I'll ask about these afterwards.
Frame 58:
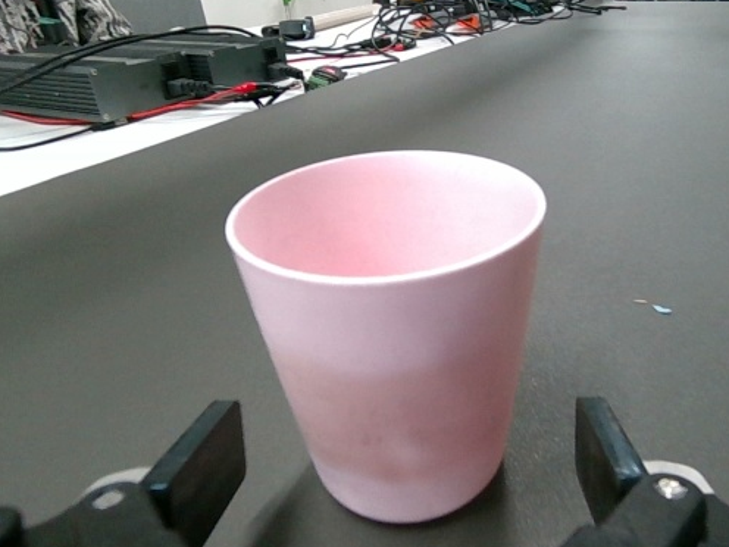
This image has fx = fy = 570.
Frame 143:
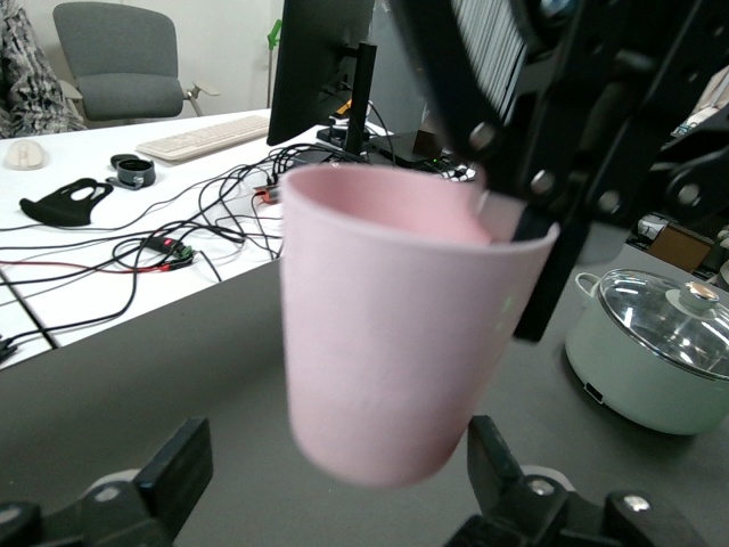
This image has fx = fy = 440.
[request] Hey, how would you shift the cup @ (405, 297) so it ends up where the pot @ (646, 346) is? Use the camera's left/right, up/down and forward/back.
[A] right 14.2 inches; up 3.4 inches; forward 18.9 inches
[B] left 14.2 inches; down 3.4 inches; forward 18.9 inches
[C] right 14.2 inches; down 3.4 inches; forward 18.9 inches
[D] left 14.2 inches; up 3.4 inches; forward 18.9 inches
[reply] C
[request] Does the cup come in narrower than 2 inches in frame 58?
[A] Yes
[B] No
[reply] B
